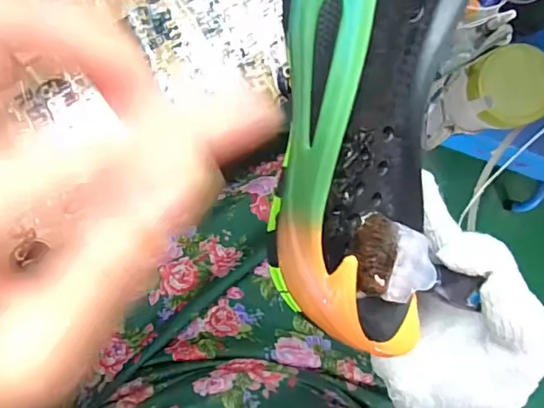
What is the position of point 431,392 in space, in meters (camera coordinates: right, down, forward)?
(0.090, 0.109, 0.287)

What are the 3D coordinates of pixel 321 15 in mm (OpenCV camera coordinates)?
(16, -63, 162)

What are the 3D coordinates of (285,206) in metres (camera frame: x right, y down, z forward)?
(0.004, 0.001, 0.202)

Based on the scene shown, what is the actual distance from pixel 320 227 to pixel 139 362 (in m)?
0.271

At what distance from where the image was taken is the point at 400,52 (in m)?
0.212

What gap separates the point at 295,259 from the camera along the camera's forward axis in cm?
20.5

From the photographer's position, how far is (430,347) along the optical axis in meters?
0.282

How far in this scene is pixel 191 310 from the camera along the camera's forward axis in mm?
424

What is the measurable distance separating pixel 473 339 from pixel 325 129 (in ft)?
0.548

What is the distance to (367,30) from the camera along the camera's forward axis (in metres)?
0.157

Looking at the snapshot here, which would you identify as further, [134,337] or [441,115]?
[441,115]

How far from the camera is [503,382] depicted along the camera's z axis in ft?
0.876

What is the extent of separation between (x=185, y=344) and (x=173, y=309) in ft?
0.113

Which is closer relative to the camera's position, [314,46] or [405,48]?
[314,46]

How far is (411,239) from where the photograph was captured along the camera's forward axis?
220mm

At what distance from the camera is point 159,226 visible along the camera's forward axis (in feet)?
0.345

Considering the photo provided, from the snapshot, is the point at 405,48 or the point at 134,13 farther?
the point at 134,13

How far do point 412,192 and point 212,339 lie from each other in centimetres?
25.9

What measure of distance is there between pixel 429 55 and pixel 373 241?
8.4 cm

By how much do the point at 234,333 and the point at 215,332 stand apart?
17 millimetres

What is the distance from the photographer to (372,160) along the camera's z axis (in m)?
0.220

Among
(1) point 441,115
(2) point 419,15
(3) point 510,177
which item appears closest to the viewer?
(2) point 419,15

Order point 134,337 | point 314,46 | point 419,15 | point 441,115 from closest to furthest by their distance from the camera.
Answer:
point 314,46 < point 419,15 < point 134,337 < point 441,115
